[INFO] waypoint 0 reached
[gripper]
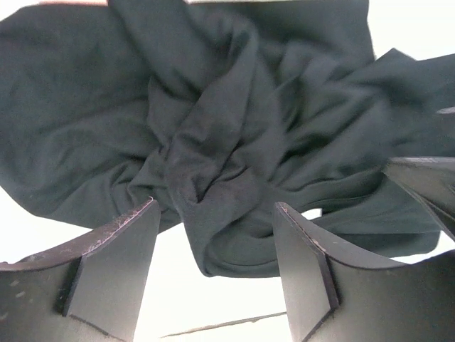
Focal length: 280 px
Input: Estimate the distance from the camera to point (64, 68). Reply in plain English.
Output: In camera coordinates, point (64, 68) has a depth of 20.8 centimeters.
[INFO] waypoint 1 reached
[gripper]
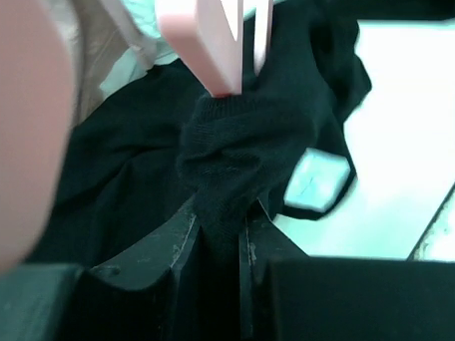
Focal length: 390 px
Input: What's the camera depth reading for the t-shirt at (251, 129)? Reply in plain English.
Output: The distance from the camera to the t-shirt at (251, 129) is 10.6 centimeters.
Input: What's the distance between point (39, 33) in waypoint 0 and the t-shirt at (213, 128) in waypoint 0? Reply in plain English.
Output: The direct distance between point (39, 33) in waypoint 0 and the t-shirt at (213, 128) in waypoint 0 works out to 14.6 centimeters.
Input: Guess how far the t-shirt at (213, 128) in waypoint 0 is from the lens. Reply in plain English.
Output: The photo places the t-shirt at (213, 128) in waypoint 0 at a depth of 19.3 centimeters.
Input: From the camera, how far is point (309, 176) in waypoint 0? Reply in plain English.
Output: The distance between the lens and point (309, 176) in waypoint 0 is 20.6 centimeters.
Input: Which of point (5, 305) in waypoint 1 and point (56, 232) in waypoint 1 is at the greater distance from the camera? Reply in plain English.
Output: Of the two, point (5, 305) in waypoint 1 and point (56, 232) in waypoint 1, the farther is point (56, 232) in waypoint 1.
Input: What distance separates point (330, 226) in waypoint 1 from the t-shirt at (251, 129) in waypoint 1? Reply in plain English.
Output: The straight-line distance between point (330, 226) in waypoint 1 and the t-shirt at (251, 129) in waypoint 1 is 29.2 centimeters.
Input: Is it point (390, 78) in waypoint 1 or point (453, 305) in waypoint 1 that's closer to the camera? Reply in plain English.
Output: Looking at point (390, 78) in waypoint 1 and point (453, 305) in waypoint 1, what sits nearer the lens is point (453, 305) in waypoint 1.
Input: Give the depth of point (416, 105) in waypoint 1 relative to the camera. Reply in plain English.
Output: The distance from the camera to point (416, 105) in waypoint 1 is 39.8 centimeters.
